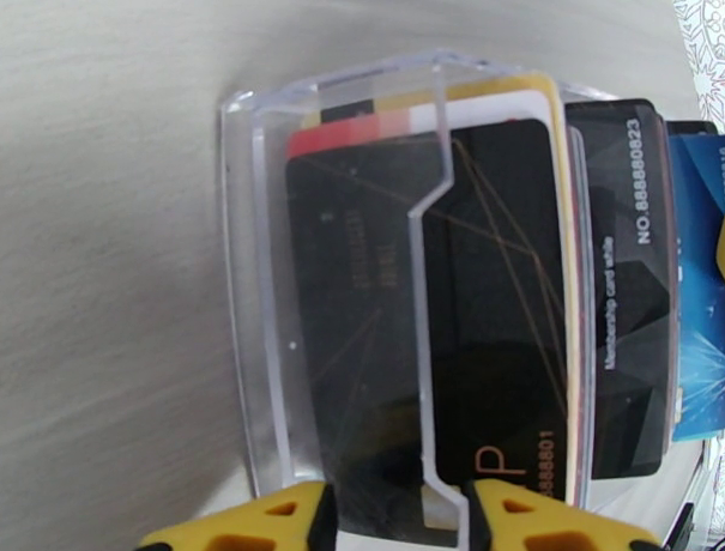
Question: Is it the case that the point at x=198, y=371 is closer to the camera than the point at x=544, y=29? Write 1 for yes and 0 for no.
Answer: 1

Question: please estimate depth for the point at x=170, y=125
(in metres)
Answer: Around 0.094 m.

Question: Quick one: depth of the point at x=32, y=211 in metres?
Answer: Around 0.075 m.

